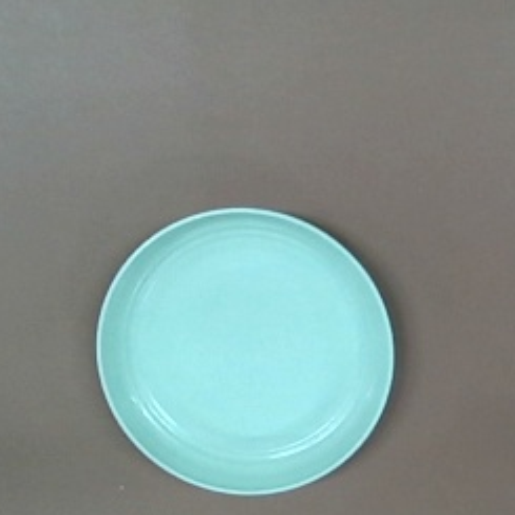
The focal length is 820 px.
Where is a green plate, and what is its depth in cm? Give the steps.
Location: (246, 349)
Opposite edges: (97, 352), (394, 352)
Size in the image = 394 - 97 = 297 px
True size ≈ 19.9 cm
Depth = focal length * true size / size in the image = 820 * 19.9 / 297 = 54.9 cm
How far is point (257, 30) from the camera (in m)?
0.524
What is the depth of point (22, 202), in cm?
55.0
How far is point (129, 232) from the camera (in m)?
0.553
